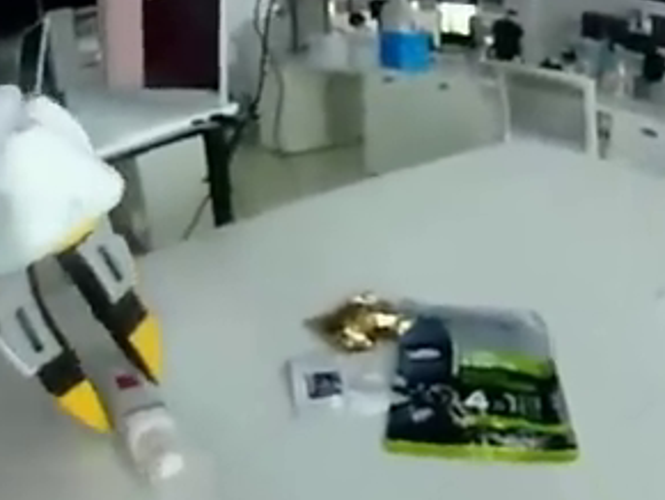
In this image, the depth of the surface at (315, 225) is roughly 56.3 cm.
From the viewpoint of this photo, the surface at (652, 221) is 60.8 cm away.
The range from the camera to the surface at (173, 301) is 41.4 cm.
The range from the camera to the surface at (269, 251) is 50.6 cm.
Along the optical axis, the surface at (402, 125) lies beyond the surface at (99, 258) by 251.9 cm.
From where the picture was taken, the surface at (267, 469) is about 24.5 cm away.
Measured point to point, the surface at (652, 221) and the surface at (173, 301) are 65.3 cm apart.
